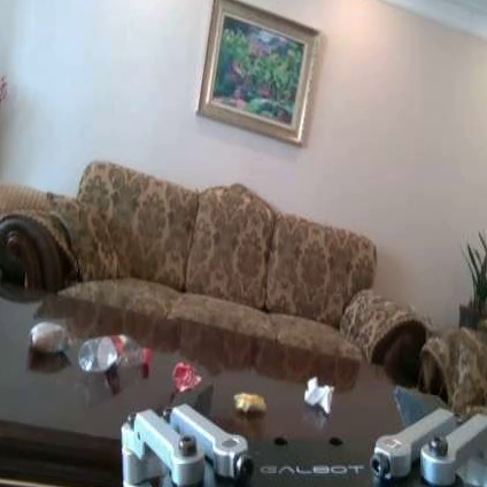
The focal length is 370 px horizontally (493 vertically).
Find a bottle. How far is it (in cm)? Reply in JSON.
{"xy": [99, 353], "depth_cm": 90.5}
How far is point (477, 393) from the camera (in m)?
1.714
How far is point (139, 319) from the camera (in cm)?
140.2
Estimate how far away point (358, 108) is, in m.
2.860
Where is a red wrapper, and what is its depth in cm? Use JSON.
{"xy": [188, 375], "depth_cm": 90.8}
